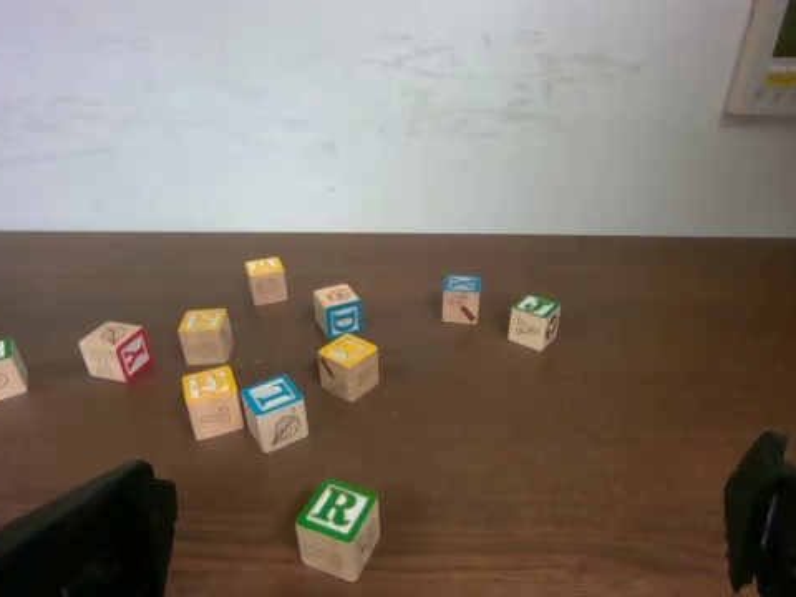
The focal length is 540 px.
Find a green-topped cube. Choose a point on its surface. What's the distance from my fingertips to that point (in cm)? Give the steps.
Where the fingertips would meet: at (422, 494), depth ≈ 9.5 cm
Green-topped cube: at (337, 524), depth ≈ 25.0 cm
Forward = object depth - fingertip depth = 25.0 - 9.5 = 15.5 cm
Right of the fingertips ≈ -4.0 cm
Down from the fingertips ≈ 7.1 cm
Total distance = √(forward² + right² + down²) = √(15.5² + (-4.0)² + 7.1²) = 17.5 cm
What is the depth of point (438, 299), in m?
0.495
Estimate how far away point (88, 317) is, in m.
0.462
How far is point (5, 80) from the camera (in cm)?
53.9
